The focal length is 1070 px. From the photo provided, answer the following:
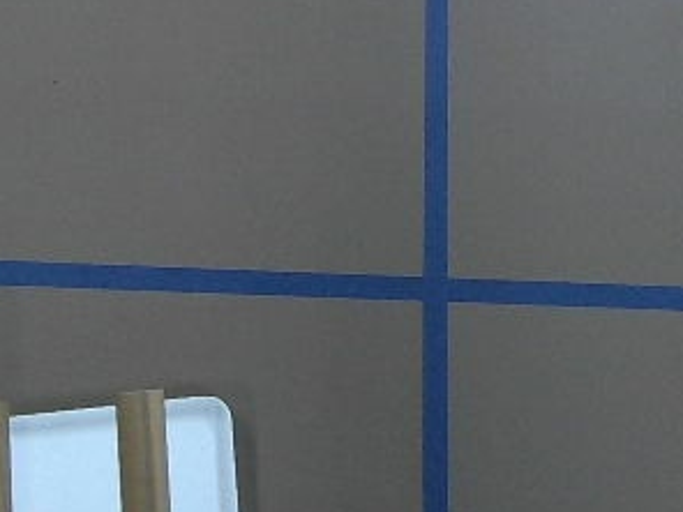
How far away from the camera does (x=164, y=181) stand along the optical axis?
1.468ft

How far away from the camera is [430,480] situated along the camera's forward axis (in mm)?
439

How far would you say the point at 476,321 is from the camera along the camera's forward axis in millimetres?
451

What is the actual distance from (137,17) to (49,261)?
11.1cm

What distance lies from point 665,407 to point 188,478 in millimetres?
196

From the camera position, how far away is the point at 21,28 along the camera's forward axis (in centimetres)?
45.2

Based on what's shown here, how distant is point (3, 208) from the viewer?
439mm

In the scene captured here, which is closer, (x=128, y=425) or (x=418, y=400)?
(x=128, y=425)

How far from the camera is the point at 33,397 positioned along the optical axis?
16.92 inches

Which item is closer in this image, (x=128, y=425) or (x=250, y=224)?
(x=128, y=425)

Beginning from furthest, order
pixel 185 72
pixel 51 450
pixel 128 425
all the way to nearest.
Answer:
pixel 185 72, pixel 51 450, pixel 128 425

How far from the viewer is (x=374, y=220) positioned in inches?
17.84

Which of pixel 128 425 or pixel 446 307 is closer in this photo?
pixel 128 425

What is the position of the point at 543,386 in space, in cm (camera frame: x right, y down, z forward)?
(8.3, 5.3, 44.9)

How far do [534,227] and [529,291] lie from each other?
0.091ft

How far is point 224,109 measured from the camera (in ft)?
1.491

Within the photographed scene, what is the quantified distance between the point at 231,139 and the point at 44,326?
4.23 inches

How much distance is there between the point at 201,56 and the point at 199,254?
0.284ft

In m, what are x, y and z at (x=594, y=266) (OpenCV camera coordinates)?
(0.107, 0.004, 0.459)

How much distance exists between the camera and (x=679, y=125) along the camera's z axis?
472mm

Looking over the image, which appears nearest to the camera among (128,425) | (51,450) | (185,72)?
(128,425)

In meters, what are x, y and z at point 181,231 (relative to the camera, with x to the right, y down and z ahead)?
(-0.066, -0.010, 0.445)

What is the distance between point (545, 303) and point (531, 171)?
57 mm
